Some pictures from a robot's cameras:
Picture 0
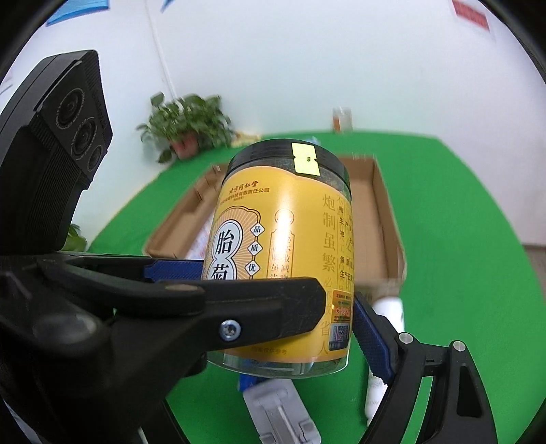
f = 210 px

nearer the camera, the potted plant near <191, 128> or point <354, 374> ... point <354, 374>
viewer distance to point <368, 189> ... 417 mm
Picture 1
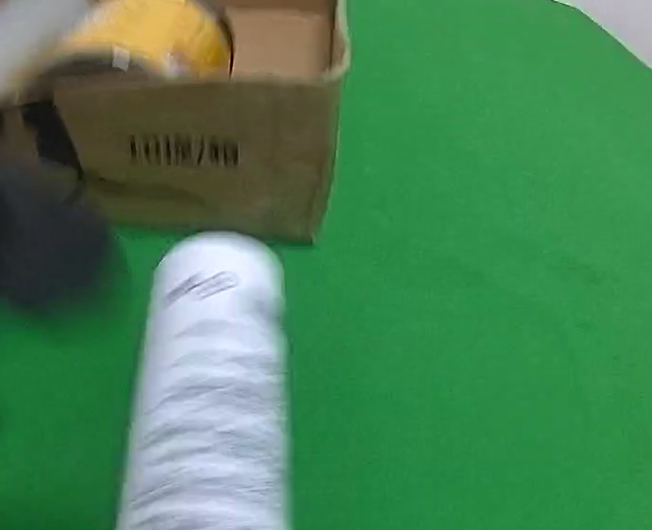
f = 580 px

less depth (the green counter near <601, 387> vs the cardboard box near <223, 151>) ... the green counter
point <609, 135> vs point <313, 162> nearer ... point <313, 162>
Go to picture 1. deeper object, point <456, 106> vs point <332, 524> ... point <456, 106>
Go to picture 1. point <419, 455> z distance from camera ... 154 mm
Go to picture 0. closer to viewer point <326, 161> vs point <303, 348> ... point <303, 348>
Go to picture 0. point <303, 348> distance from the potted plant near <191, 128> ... 1063 mm
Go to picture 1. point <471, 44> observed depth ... 435 mm
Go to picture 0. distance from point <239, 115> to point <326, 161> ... 1008 mm
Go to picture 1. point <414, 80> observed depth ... 351 mm
